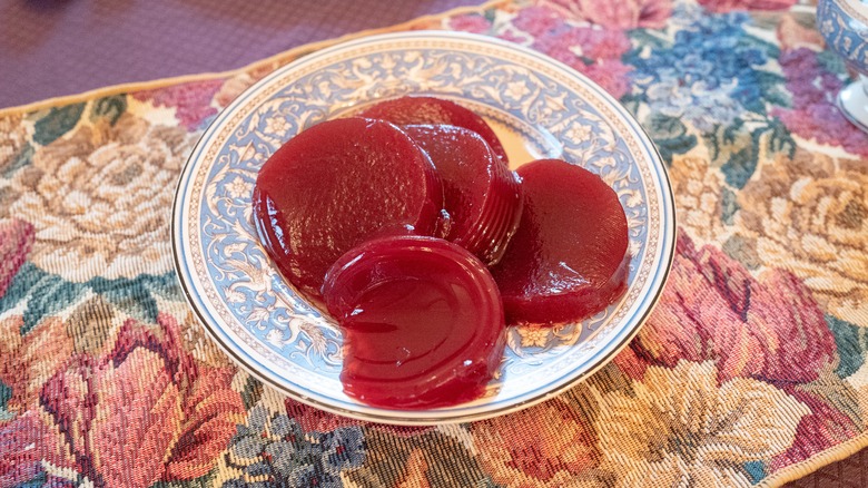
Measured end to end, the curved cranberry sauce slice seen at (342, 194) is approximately 73 millimetres.
